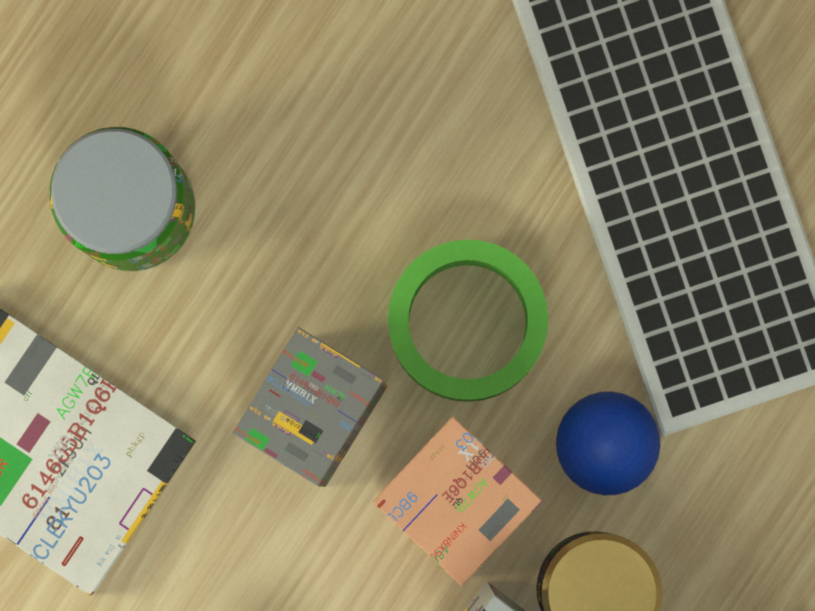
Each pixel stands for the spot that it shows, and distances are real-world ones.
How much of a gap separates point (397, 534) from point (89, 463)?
0.670ft

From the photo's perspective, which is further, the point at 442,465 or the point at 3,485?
the point at 3,485

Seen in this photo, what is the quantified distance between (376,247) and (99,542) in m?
0.262

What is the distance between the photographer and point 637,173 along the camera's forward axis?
2.009 meters

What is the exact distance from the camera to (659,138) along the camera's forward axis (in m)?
2.010

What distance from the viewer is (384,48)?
2.032 meters

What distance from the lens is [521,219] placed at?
202.4 cm

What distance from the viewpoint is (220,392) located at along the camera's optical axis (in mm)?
2020

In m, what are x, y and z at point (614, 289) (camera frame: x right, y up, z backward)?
(0.134, 0.011, -2.008)

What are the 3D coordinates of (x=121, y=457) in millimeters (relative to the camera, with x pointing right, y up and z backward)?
(-184, -98, -2000)

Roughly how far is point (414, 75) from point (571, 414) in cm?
24.9

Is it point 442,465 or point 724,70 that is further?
point 724,70

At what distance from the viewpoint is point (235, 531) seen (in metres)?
2.014

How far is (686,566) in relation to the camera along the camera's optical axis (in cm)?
201.0

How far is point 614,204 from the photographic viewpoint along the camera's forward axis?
200.7 centimetres

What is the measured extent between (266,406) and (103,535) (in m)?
0.179

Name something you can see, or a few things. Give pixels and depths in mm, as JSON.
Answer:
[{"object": "jar", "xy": [122, 199], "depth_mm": 1906}, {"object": "ball", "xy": [608, 443], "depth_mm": 1948}]
